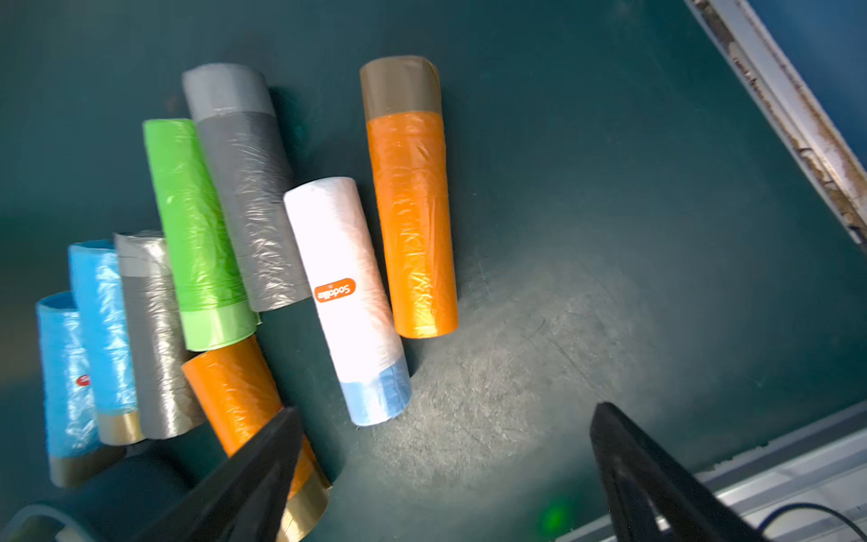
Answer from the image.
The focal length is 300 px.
Q1. Taking error as where the robot ended minus where it should be, in image x increasing rightward: if it should be at the orange roll @ (x=398, y=80) but ended at the green roll @ (x=218, y=319), is the error positive or negative?
A1. negative

Q2. If the orange roll @ (x=398, y=80) rolls and bumps the green roll @ (x=218, y=319), does the green roll @ (x=218, y=319) get pushed right or left as the camera sees it?
A2. left

Q3. Would cropping away the left half of the photo leave the dark grey roll @ (x=224, y=89) in it?
A3. no

Q4. Sorting by position in the frame with the lowest in the image listed first, which of the green roll @ (x=218, y=319) or the dark grey roll @ (x=224, y=89) comes first?
A4. the green roll

